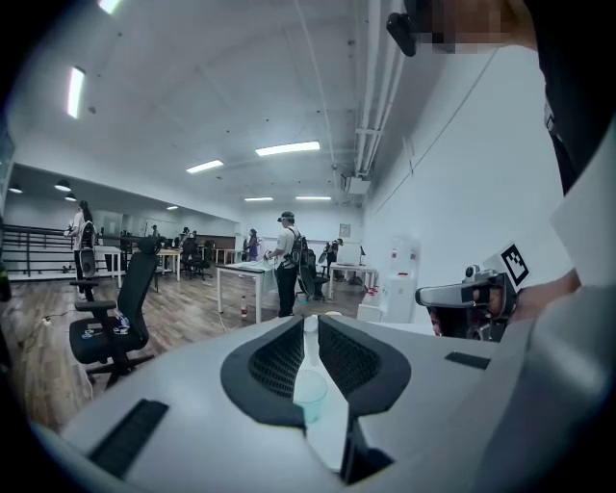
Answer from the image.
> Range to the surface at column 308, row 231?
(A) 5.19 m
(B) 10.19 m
(A)
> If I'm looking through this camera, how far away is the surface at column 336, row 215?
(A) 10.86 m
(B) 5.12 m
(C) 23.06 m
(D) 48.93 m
(B)
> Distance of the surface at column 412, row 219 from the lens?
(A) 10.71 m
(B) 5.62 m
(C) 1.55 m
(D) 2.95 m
(C)
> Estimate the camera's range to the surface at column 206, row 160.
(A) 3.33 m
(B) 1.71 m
(A)
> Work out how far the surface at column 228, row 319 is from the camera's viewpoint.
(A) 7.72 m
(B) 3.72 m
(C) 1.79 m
(C)
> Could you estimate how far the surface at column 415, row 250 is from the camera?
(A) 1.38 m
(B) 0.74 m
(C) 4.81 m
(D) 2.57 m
(A)
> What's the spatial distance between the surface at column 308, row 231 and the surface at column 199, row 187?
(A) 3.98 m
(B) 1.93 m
(A)
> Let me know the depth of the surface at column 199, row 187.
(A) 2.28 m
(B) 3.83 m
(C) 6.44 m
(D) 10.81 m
(B)
